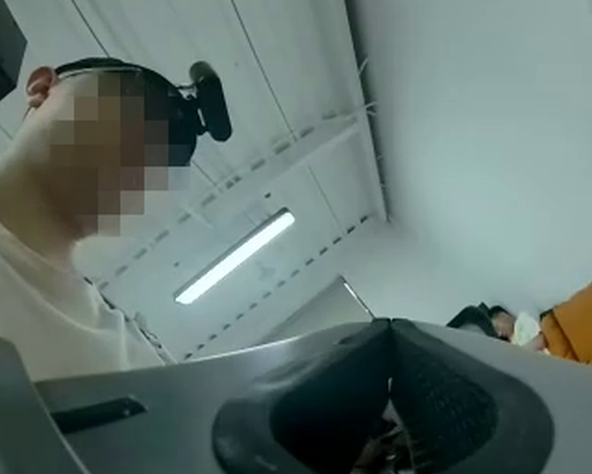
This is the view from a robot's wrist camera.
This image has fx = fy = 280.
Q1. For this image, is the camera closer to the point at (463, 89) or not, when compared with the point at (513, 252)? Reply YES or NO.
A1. YES

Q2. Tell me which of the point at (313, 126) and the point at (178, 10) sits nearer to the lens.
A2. The closer one is the point at (178, 10).

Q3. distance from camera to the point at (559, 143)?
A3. Roughly 0.77 m.

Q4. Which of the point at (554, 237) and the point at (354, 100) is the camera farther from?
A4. The point at (354, 100) lies farther out.

